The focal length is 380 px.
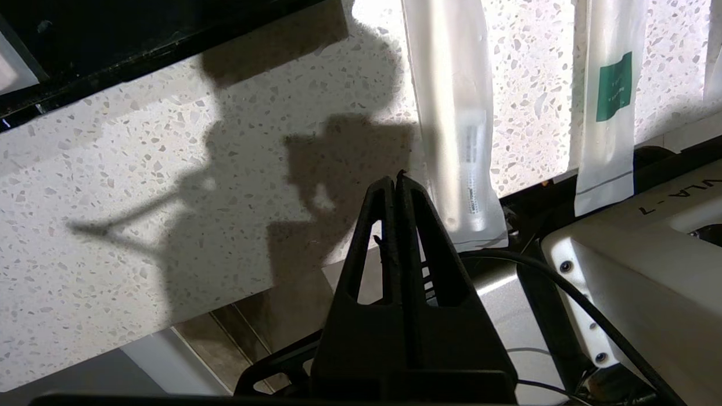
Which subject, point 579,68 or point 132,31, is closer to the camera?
point 132,31

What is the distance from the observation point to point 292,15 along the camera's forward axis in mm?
177

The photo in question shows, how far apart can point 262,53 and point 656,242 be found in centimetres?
27.2

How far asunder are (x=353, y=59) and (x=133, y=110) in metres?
0.114

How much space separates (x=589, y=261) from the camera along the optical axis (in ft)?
0.942

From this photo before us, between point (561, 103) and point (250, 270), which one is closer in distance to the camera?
point (561, 103)

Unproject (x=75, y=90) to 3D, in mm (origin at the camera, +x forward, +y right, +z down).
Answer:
(180, -137, -54)

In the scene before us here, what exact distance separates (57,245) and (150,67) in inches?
4.92

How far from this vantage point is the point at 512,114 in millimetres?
207

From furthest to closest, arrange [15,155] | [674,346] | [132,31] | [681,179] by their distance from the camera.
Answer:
1. [681,179]
2. [674,346]
3. [15,155]
4. [132,31]

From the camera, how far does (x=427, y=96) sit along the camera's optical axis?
19.2cm

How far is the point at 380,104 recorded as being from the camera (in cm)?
19.9

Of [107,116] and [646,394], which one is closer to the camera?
[107,116]

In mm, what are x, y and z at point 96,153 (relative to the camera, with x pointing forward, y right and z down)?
(198, -140, -26)

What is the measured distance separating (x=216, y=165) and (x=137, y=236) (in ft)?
0.224

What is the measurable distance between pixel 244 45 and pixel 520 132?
0.503 ft

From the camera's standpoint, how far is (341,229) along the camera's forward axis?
0.754 feet

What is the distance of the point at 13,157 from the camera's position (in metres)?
0.196

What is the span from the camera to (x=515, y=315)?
0.311m

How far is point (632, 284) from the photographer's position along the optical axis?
0.242 m

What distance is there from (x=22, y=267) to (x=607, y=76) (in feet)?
1.125

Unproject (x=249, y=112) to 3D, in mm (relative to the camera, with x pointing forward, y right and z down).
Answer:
(195, -58, -47)

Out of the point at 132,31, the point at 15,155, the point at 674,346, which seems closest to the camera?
the point at 132,31
